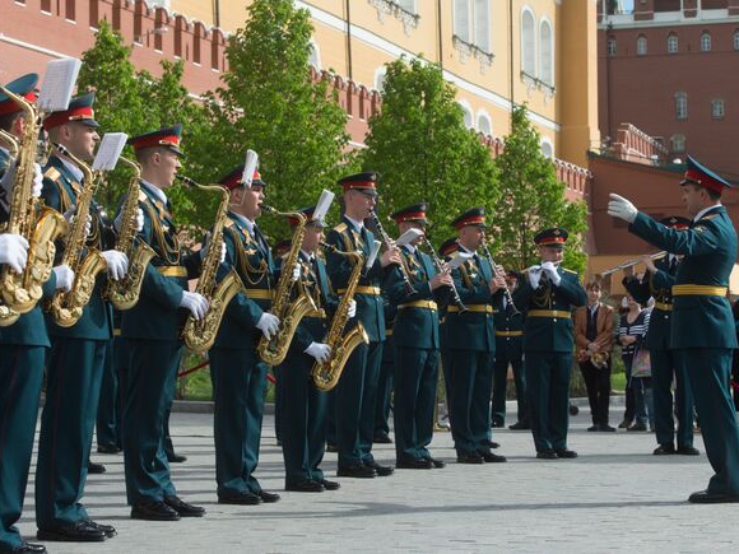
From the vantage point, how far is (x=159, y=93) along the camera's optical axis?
2743cm

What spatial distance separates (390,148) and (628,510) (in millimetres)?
24280

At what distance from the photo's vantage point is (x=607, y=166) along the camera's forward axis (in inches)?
2533

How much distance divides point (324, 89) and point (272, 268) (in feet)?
64.4

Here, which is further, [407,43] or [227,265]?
[407,43]

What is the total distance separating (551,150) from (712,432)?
5452 cm

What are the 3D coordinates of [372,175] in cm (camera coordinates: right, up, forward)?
(3, 80, 1167)

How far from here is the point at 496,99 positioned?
2306 inches

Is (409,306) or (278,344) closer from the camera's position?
(278,344)

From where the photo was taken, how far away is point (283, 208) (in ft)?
89.1

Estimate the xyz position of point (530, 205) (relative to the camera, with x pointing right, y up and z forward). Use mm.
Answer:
(4537, 2008, 41901)

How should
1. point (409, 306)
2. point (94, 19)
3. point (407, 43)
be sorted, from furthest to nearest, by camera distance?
point (407, 43)
point (94, 19)
point (409, 306)

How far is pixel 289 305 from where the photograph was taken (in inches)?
399

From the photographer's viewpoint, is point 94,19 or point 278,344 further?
point 94,19

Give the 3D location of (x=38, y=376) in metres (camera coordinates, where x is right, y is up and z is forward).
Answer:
(-1.53, -0.46, 6.95)

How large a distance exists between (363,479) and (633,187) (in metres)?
53.9

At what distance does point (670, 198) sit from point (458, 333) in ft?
173

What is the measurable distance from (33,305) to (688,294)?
208 inches

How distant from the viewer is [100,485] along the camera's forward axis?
35.7 ft

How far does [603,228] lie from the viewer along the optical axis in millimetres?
65030

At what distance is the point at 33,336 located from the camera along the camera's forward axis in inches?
271

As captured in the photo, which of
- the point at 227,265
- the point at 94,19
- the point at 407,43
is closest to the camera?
the point at 227,265

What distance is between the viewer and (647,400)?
1863cm
